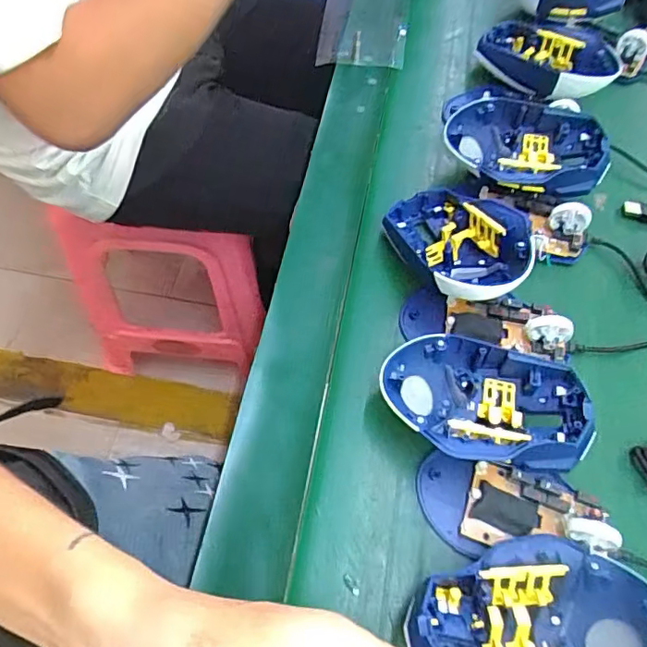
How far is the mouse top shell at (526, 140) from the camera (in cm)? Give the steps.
Opposite edges: (444, 127), (610, 164)
Real size ≈ 13.1 cm
Size in pixels = √((610 - 444)² + (164 - 127)²) = 170 px
Focal length ≈ 540 px
Distance = focal length · real size / size in pixels = 540 · 13.1 / 170 = 41.6 cm
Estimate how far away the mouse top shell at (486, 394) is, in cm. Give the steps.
Opposite edges: (378, 376), (595, 435)
Real size ≈ 13.4 cm
Size in pixels = √((595 - 378)² + (435 - 376)²) = 225 px
Distance = focal length · real size / size in pixels = 540 · 13.4 / 225 = 32.2 cm
